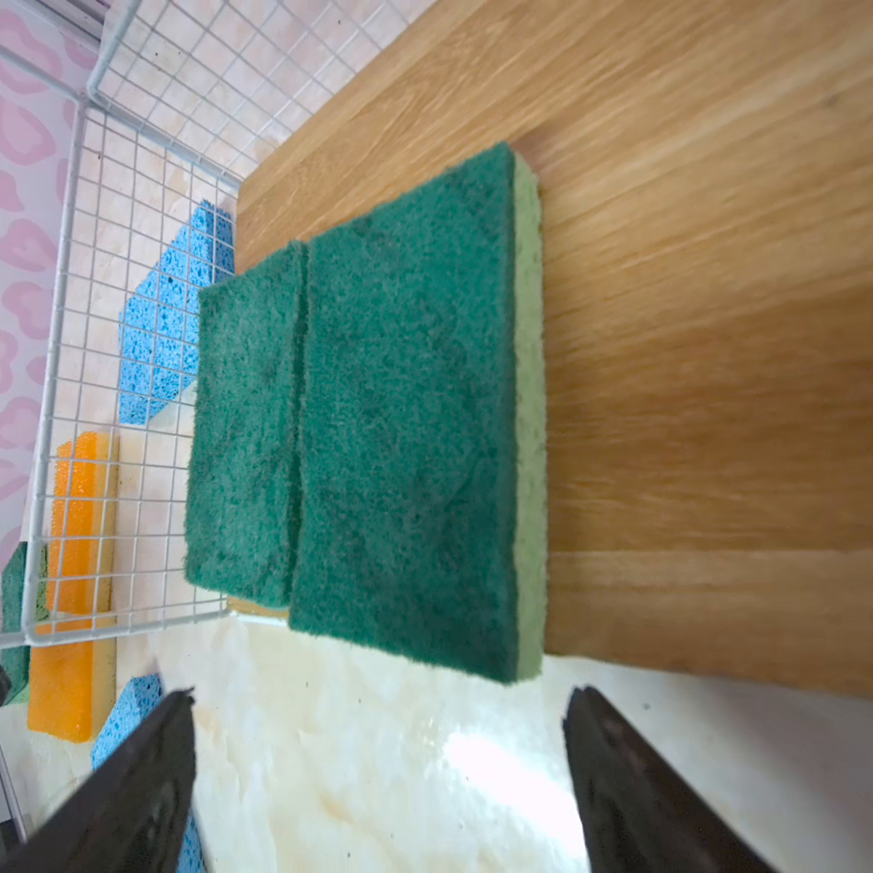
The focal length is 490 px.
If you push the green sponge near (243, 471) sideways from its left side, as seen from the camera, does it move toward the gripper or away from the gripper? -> Toward the gripper
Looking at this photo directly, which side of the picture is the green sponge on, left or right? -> Left
